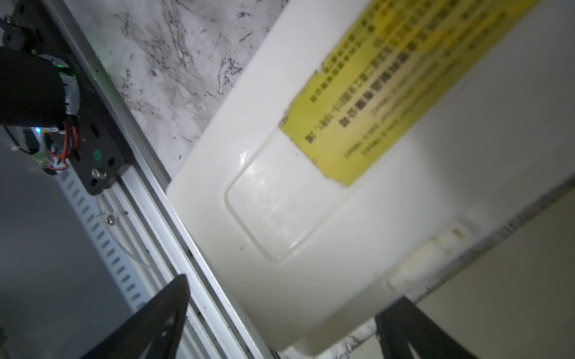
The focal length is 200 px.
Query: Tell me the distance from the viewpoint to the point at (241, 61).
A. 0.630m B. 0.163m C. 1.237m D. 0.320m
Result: B
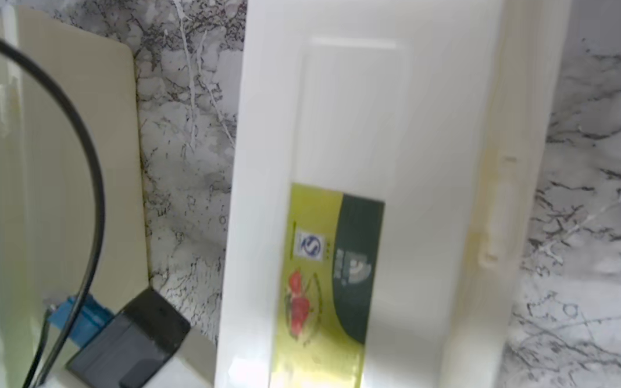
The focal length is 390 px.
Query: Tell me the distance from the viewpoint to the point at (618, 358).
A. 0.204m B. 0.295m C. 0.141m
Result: C
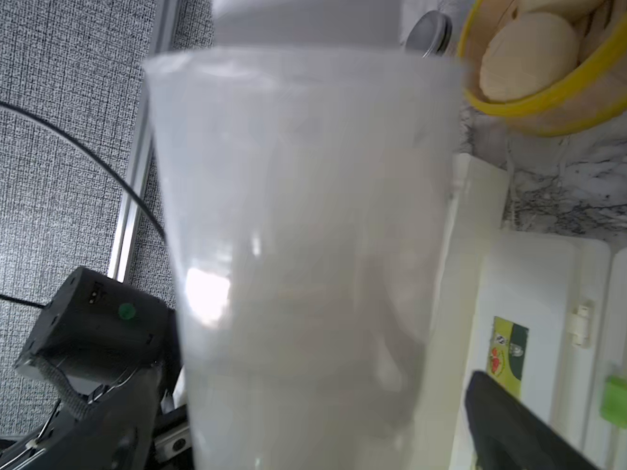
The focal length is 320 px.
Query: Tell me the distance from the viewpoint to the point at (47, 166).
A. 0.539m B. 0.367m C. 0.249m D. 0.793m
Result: A
